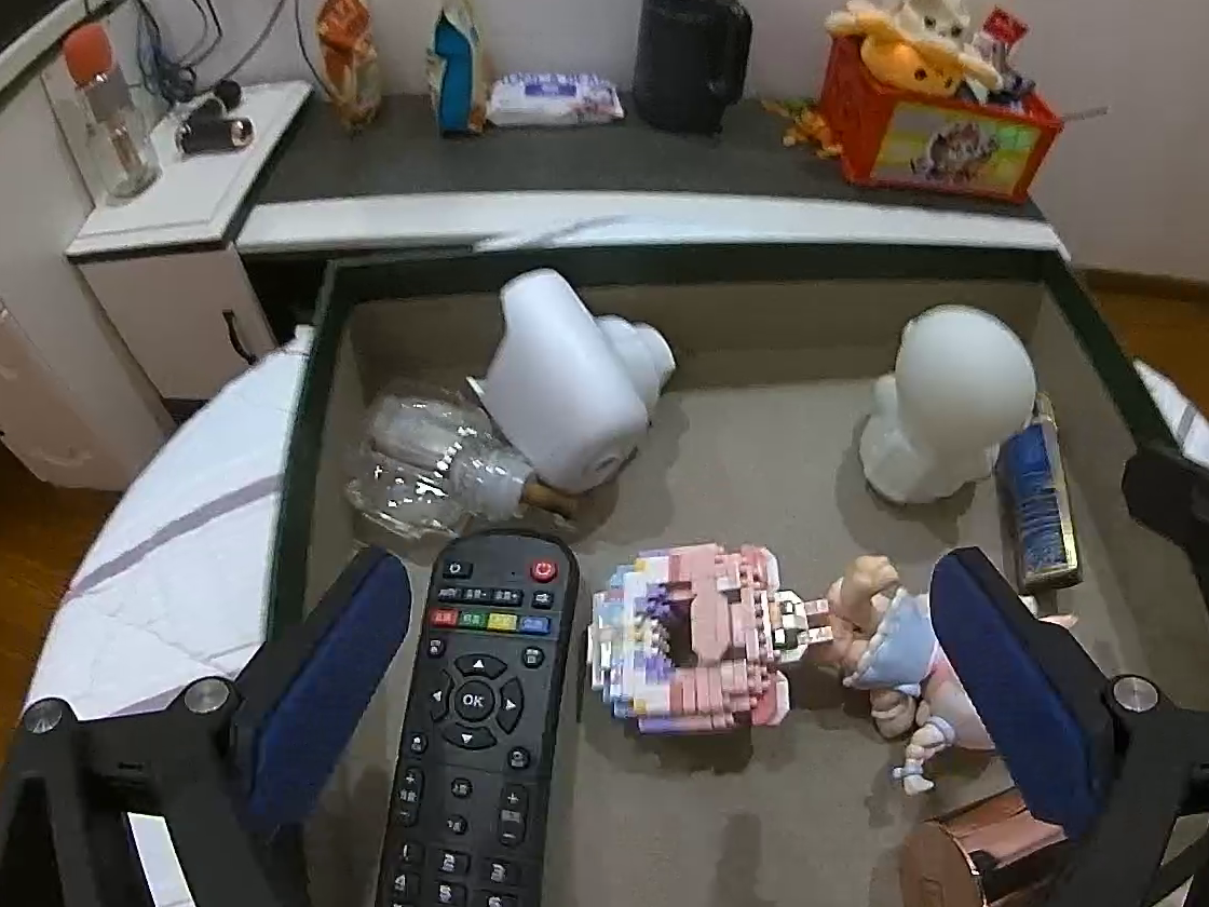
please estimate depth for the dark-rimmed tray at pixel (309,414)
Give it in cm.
around 16.7 centimetres
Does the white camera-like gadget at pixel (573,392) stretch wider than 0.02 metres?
yes
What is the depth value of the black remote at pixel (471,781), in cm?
around 14.1 centimetres
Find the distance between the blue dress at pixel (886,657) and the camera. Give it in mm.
around 160 millimetres
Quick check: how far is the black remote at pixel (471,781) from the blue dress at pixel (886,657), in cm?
around 11.4 centimetres
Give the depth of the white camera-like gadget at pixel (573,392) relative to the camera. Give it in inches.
around 7.3 inches
